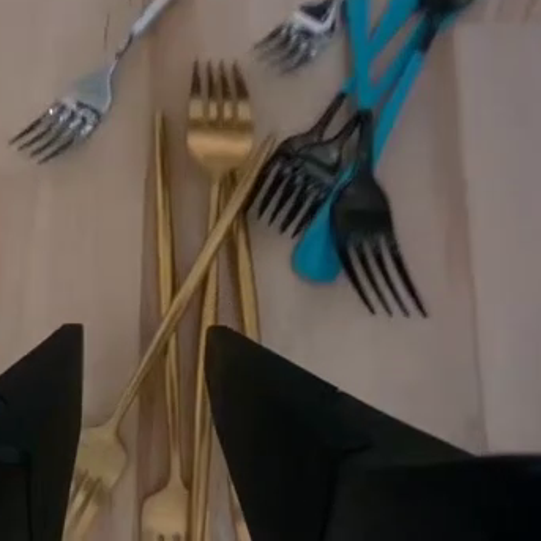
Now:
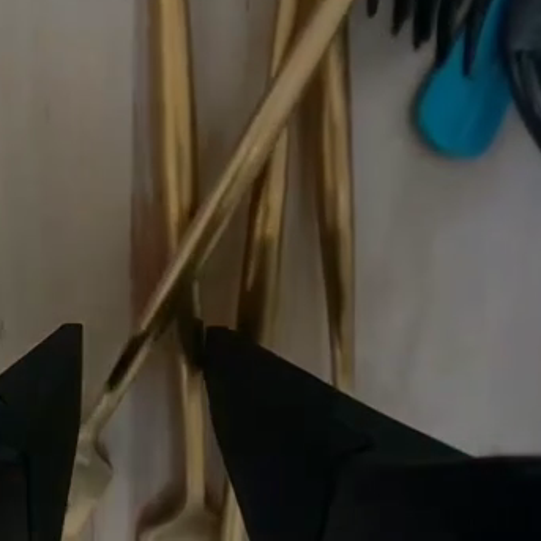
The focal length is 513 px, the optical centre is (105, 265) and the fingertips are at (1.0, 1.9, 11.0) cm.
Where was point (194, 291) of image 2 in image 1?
[173, 339]
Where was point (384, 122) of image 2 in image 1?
[277, 272]
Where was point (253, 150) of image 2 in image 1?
[200, 267]
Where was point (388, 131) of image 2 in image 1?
[279, 274]
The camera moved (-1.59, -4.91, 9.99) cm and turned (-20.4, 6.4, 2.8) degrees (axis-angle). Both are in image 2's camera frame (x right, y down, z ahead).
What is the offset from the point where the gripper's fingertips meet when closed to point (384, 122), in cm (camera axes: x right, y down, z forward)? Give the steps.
Match in image 1: (277, 272)
Lens distortion: small
With the camera's turn undone = (277, 272) rotated by (20.4, -6.4, -2.8) degrees = (219, 77)
Disparity in x = 219 - 384 = -165 px
Pixels from centre = 219 - 105 = 114 px
Depth = (focal length × move right - pixels from centre × move ahead) / disparity = (513 × (-1.59) - 114 × 9.99) / (-165) = (-815.67 - 1138.86) / (-165) = -1954.53 / (-165) = 11.8 cm
Right of the camera = (x - centre x) × depth / focal length = (384 - 105) × 11.8 / 513 = 6.4 cm
Down from the camera = (y - centre y) × depth / focal length = (122 - 265) × 11.8 / 513 = -3.3 cm
Offset = (right, down, depth) - fingertips = (6.4, -3.3, 11.8) - (1.0, 1.9, 11.0) = (5.4, -5.2, 0.8) cm
If I closed now, would that point be between the fingertips? no
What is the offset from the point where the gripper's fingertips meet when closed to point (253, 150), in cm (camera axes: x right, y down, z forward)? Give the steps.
Match in image 1: (200, 267)
Lens distortion: small
With the camera's turn undone = (200, 267) rotated by (20.4, -6.4, -2.8) degrees = (141, 74)
Disparity in x = 141 - 253 = -112 px
Pixels from centre = 141 - 105 = 36 px
Depth = (focal length × move right - pixels from centre × move ahead) / disparity = (513 × (-1.59) - 36 × 9.99) / (-112) = (-815.67 - 359.64) / (-112) = -1175.31 / (-112) = 10.5 cm
Right of the camera = (x - centre x) × depth / focal length = (253 - 105) × 10.5 / 513 = 3.0 cm
Down from the camera = (y - centre y) × depth / focal length = (150 - 265) × 10.5 / 513 = -2.4 cm
Offset = (right, down, depth) - fingertips = (3.0, -2.4, 10.5) - (1.0, 1.9, 11.0) = (2.0, -4.3, -0.5) cm
If I closed now, would that point be between the fingertips? no
